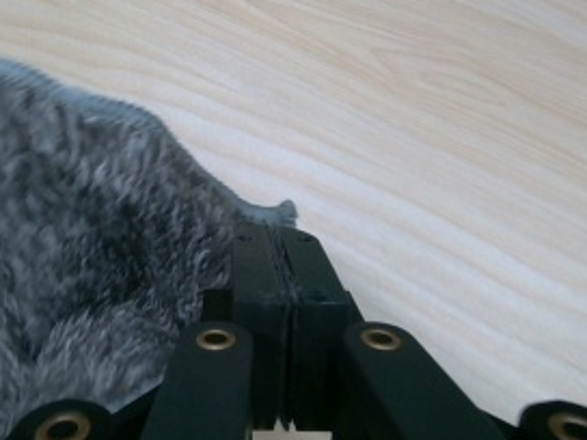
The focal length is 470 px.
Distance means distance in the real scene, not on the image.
distance point (519,218) to point (104,244): 16.0 cm
distance point (585,365) to point (184,413): 16.0 cm
viewer distance to point (519,218): 19.5 cm
farther one between point (536,106) and point (184,413): Point (536,106)
point (585,365) depth: 17.1 cm
Euclidean point (335,210)–point (536,106): 10.2 cm
camera range to point (104,244): 17.1 cm
distance camera to point (335,210): 19.3 cm
